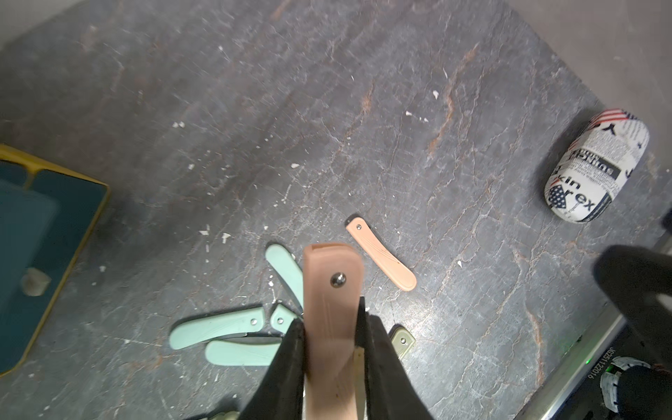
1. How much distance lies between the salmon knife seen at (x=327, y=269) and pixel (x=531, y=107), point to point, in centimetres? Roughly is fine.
39 cm.
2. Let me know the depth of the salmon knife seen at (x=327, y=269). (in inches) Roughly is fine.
3 in.
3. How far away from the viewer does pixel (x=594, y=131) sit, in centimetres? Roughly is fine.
29 cm.
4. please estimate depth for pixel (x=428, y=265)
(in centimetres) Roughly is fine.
28 cm.
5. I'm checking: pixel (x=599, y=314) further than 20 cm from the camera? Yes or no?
Yes.
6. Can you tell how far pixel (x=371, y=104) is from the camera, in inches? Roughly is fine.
12 in.
